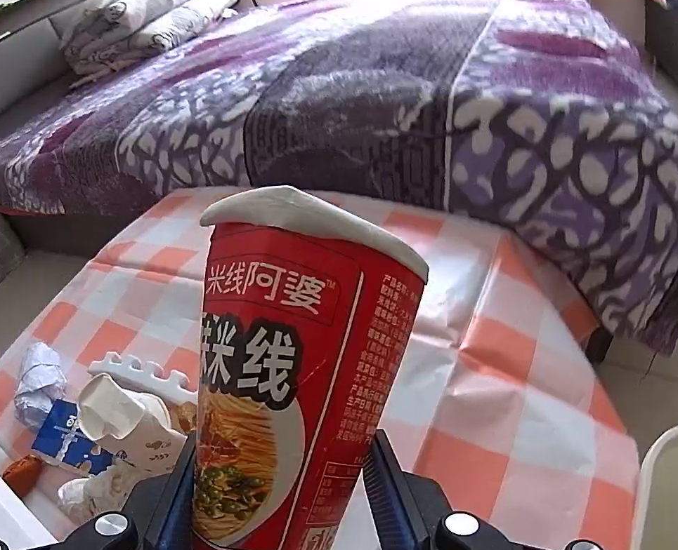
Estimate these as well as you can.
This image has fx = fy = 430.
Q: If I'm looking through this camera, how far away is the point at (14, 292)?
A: 41.2 inches
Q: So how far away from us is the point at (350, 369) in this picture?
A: 3.5 inches
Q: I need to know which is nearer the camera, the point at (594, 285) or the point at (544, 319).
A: The point at (544, 319)
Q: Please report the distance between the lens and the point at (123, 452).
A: 8.4 inches
